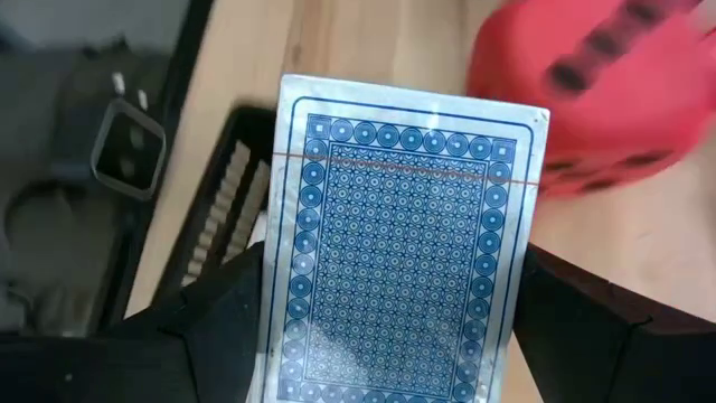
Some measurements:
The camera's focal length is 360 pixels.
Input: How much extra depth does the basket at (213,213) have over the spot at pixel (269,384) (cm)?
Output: 8.5
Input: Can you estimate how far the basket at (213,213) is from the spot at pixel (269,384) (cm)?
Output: 10.5
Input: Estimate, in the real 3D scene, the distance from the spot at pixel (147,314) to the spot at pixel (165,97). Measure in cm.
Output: 22.2
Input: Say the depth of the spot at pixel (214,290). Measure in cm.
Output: 7.3
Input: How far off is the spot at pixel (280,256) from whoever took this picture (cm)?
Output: 8.8
